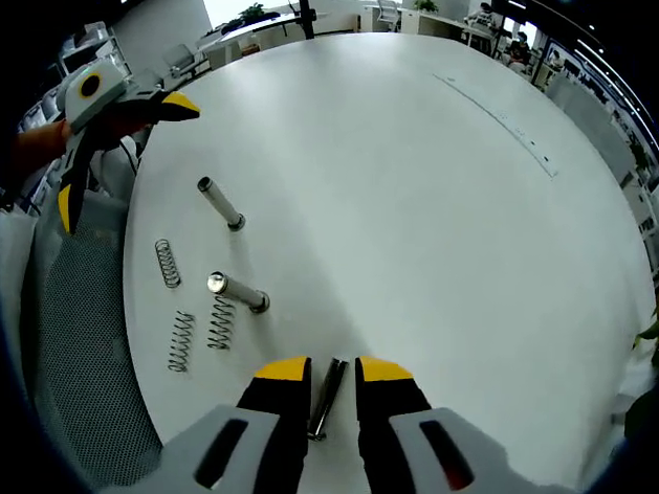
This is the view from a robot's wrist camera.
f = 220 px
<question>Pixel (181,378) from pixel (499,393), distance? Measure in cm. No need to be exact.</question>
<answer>Approx. 26 centimetres</answer>
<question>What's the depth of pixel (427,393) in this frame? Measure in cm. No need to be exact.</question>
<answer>Approx. 12 centimetres</answer>
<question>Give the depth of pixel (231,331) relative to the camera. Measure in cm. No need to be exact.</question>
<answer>Approx. 15 centimetres</answer>
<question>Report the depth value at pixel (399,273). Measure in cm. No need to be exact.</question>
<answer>Approx. 15 centimetres</answer>
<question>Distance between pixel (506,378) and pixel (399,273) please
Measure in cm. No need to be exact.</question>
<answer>Approx. 13 centimetres</answer>
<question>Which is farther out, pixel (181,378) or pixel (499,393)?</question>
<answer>Pixel (181,378)</answer>
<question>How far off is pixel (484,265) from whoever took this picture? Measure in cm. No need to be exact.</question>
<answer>Approx. 15 centimetres</answer>
